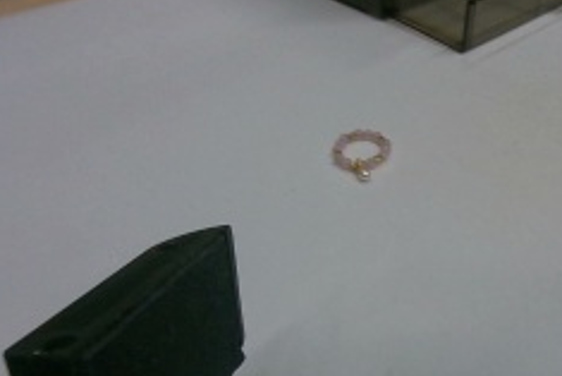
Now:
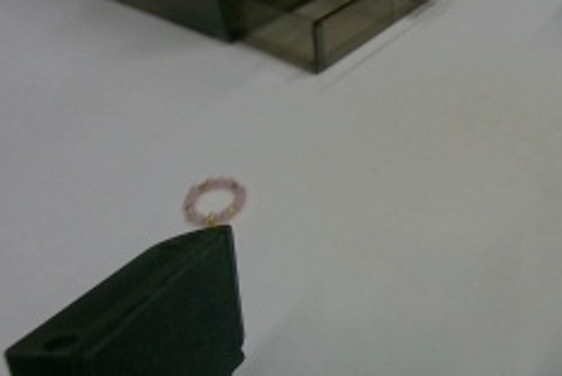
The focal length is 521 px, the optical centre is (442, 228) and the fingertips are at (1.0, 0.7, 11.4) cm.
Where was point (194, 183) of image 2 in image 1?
[343, 132]
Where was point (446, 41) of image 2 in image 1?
out of view
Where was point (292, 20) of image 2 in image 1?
[443, 3]
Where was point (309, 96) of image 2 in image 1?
[451, 74]
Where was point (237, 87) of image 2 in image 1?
[386, 58]
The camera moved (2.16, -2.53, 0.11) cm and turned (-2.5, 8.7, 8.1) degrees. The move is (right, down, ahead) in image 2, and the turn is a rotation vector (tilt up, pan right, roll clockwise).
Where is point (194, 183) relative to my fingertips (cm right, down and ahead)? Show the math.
Same point in image 1: (343, 132)
Lens distortion: small
Corrected for the turn = (343, 132) rotated by (2.5, -8.7, -8.1) degrees = (242, 125)
Shift in y = 125 - 183 = -58 px
Pixels from centre = 125 - 228 = -103 px
Depth = (focal length * move down - pixels from centre * move ahead) / shift = (521 * (-2.53) - (-103) * 0.11) / (-58) = (-1318.13 - (-11.33)) / (-58) = -1306.8 / (-58) = 22.5 cm
Right of the camera = (x - centre x) * depth / focal length = (194 - 442) * 22.5 / 521 = -10.7 cm
Down from the camera = (y - centre y) * depth / focal length = (183 - 228) * 22.5 / 521 = -1.9 cm
From the fingertips = (right, down, depth) - fingertips = (-10.7, -1.9, 22.5) - (1.0, 0.7, 11.4) = (-11.7, -2.6, 11.1) cm
Between the fingers? no
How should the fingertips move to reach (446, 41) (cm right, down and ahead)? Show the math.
Same point in image 1: out of view, so can't triangulate
Depth by eye: about 34.1 cm
Right of the camera = (x - centre x) * depth / focal length = (446 - 442) * 34.1 / 521 = 0.3 cm
Down from the camera = (y - centre y) * depth / focal length = (41 - 228) * 34.1 / 521 = -12.2 cm
From the fingertips = (right, down, depth) - fingertips = (0.3, -12.2, 34.1) - (1.0, 0.7, 11.4) = (-0.7, -12.9, 22.7) cm
Between the fingers? no
